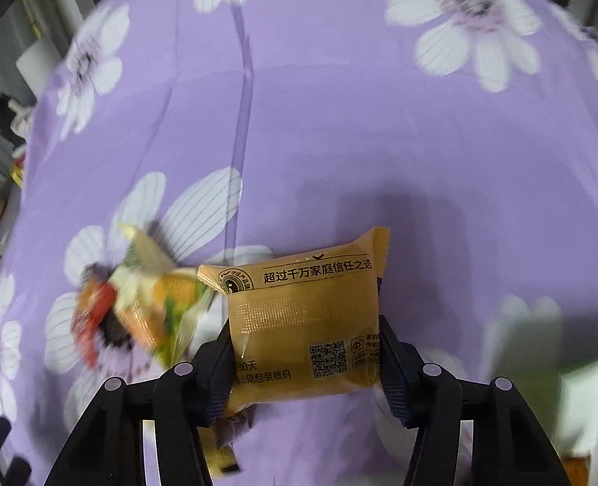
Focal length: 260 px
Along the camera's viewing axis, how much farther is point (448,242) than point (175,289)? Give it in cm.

2.2 centimetres

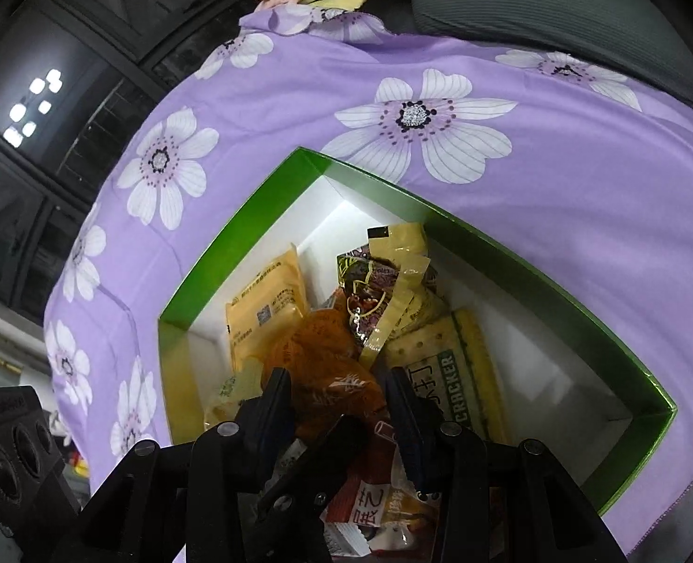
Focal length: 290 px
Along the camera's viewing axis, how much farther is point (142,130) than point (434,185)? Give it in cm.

24.0 centimetres

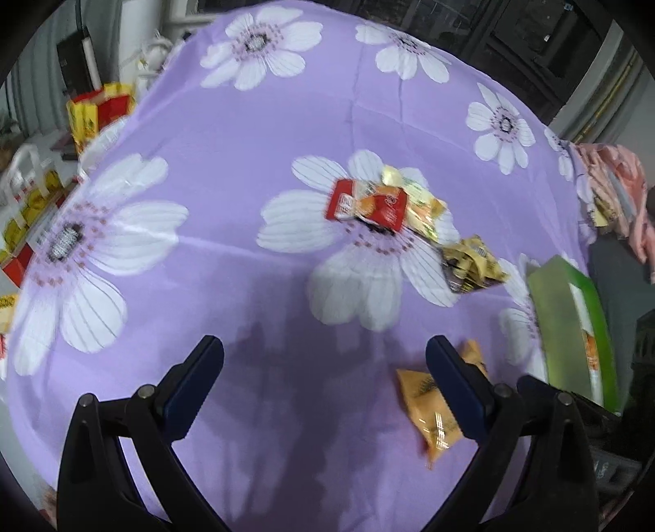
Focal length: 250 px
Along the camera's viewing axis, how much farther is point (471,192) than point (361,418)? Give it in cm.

22.2 centimetres

